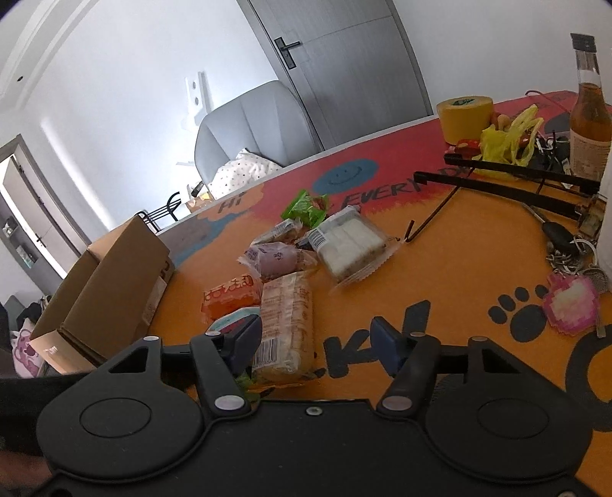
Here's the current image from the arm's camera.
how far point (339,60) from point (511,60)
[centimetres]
~121.3 cm
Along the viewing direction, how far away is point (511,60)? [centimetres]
About 54.9 cm from the camera.
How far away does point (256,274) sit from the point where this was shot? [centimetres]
23.4 cm.
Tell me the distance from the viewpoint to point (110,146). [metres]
1.825 m from the camera.
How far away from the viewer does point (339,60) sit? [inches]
Maybe 58.7 in.
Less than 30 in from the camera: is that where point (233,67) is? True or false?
false
